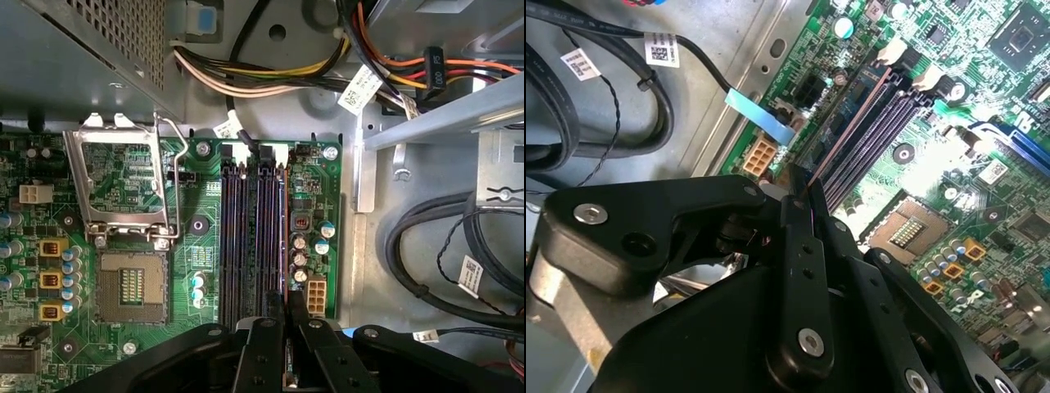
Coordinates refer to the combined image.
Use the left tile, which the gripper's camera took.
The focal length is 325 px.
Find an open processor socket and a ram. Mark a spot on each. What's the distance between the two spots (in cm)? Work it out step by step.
Open processor socket: at (132, 286), depth: about 18.5 cm
Ram: at (284, 238), depth: about 17.6 cm
Difference in the image plane: about 9.2 cm
Depth difference = 18.5 - 17.6 = 0.9 cm
Total distance = sqrt(difference in the image plane^2 + depth difference^2) = sqrt(9.2^2 + 0.9^2) = 9.2 cm
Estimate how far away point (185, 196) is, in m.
0.183
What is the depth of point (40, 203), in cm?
18.3
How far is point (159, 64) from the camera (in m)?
0.144
